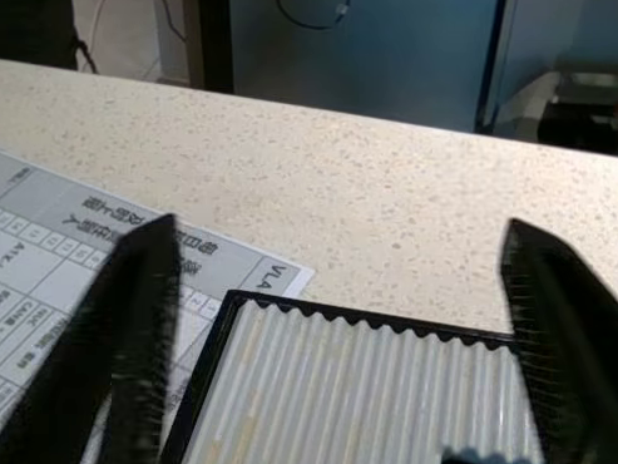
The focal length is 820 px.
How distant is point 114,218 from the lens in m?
0.422

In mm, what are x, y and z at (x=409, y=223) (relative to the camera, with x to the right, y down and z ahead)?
(51, -4, 430)

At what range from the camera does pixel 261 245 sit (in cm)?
41.5

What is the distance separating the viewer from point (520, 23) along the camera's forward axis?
170.8 centimetres

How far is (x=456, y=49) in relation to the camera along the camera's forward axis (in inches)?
68.48

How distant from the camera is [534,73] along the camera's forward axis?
5.793 ft

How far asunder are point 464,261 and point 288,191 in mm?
104

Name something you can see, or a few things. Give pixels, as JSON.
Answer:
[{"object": "ribbed white tray", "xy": [346, 427]}]

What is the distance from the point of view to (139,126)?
48.9cm

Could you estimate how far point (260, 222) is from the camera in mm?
428

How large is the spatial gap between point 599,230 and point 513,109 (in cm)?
121.8

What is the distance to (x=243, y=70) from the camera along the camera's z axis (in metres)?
1.846

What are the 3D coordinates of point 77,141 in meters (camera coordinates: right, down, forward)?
(-0.136, -0.053, 0.475)

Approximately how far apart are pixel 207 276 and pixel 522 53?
149.0 cm
